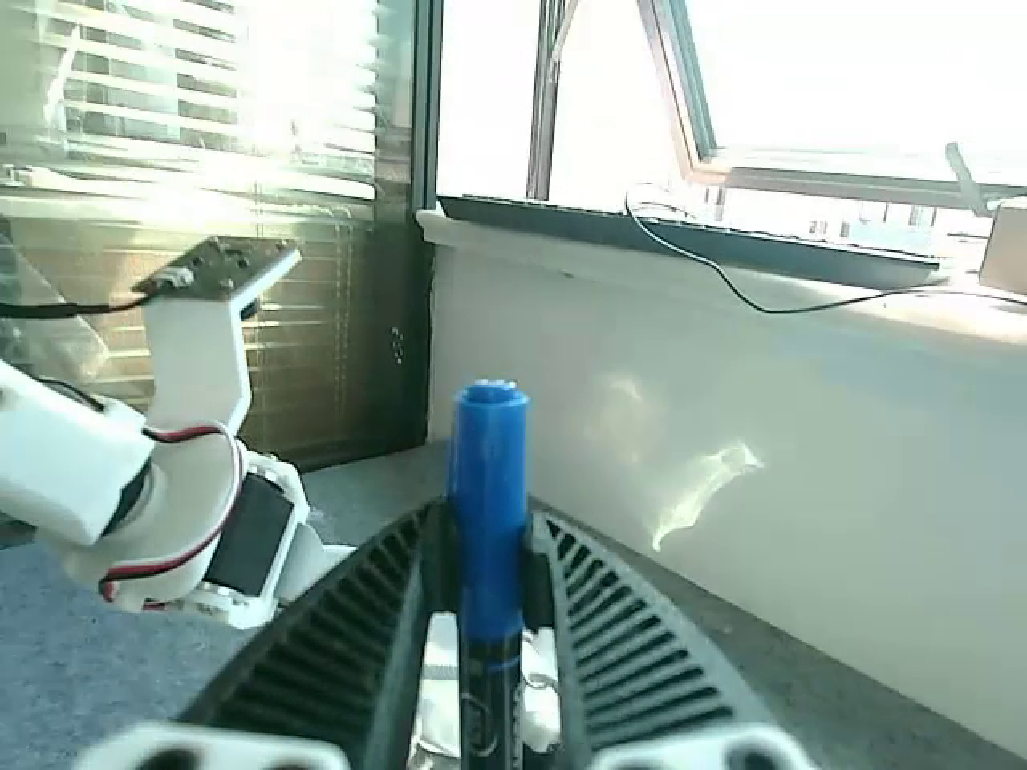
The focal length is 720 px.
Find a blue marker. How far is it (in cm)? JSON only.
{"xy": [487, 480], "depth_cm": 11.9}
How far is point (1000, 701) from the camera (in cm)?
46.1
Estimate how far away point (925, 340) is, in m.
0.436
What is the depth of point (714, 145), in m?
1.075
